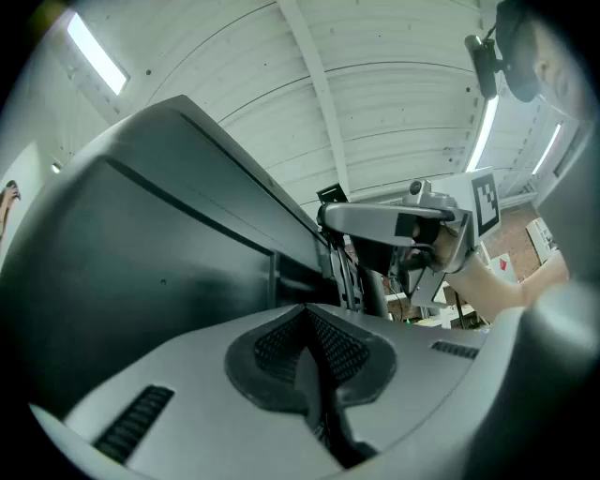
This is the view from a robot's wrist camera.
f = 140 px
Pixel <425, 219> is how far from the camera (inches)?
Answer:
3.7 in.
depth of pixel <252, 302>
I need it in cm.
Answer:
I'd estimate 15.5 cm.
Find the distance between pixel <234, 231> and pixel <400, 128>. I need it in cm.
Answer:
About 193.7 cm apart.
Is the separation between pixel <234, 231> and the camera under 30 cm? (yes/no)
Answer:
yes
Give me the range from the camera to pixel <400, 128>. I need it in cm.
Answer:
Around 115.3 cm.
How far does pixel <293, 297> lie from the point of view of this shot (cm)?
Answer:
The depth is 22.1 cm.
